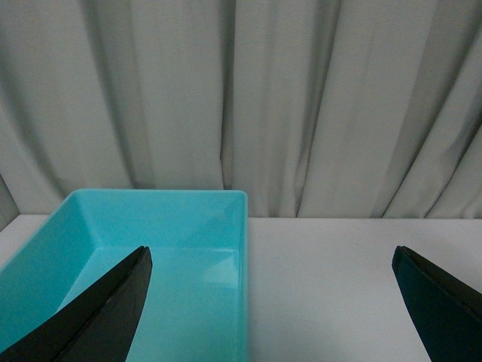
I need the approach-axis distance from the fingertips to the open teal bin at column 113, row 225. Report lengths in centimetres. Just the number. 27.5
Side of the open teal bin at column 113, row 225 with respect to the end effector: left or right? left
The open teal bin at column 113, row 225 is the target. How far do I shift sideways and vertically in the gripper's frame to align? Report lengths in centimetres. left: 19.6, down: 20.3
